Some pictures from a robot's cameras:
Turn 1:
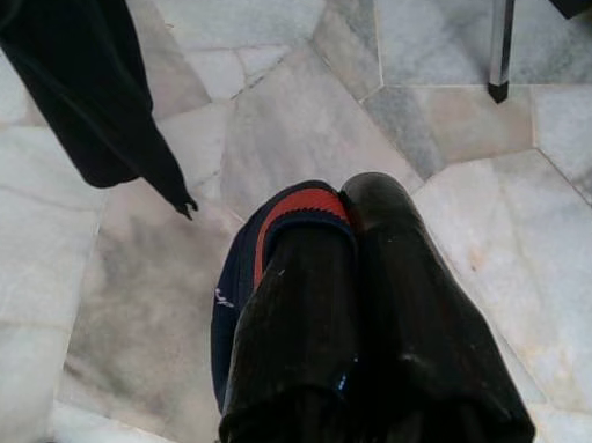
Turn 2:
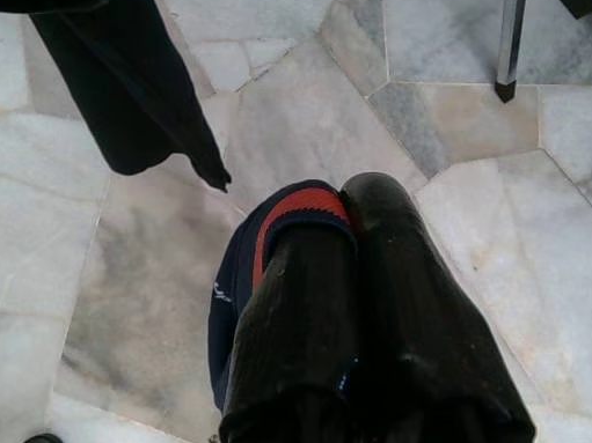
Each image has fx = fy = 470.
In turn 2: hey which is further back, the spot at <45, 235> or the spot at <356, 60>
The spot at <356, 60>.
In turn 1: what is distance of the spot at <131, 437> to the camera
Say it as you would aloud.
Twenty-four inches.
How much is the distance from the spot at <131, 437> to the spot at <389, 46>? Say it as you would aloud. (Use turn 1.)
Twenty-nine inches.
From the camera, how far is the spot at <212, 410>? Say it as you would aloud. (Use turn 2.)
Twenty-five inches.
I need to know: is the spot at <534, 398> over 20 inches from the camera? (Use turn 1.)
Yes.
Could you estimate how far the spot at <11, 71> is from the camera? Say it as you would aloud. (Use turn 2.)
Twenty-nine inches.
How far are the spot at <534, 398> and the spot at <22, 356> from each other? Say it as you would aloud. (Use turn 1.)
Twenty-eight inches.
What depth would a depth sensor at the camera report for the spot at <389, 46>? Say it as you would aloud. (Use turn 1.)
Thirty-two inches.
